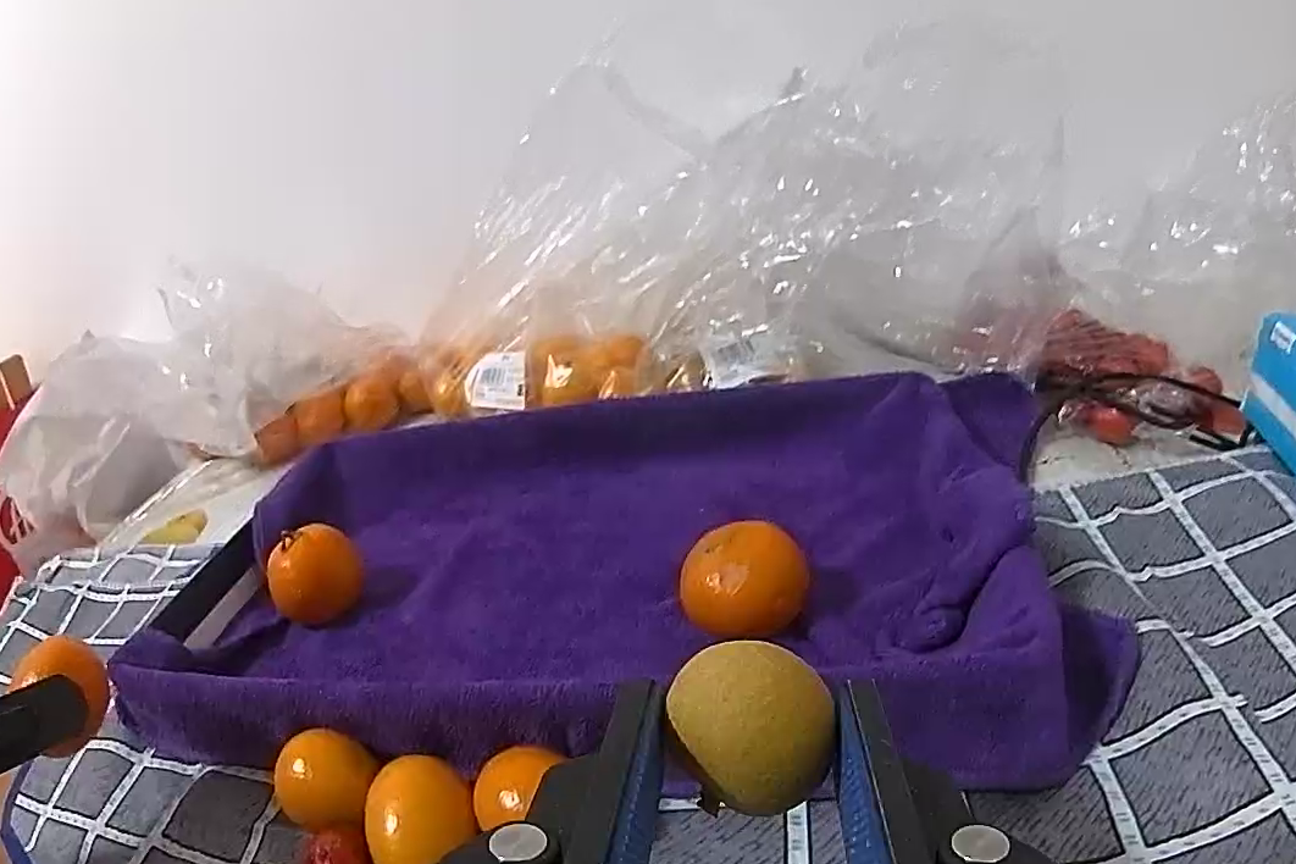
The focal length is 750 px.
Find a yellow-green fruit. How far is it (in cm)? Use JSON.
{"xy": [751, 716], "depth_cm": 10.8}
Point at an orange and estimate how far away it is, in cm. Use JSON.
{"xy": [419, 817], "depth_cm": 16.7}
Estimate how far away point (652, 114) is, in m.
0.388
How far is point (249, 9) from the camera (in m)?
0.424
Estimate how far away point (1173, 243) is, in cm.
37.6
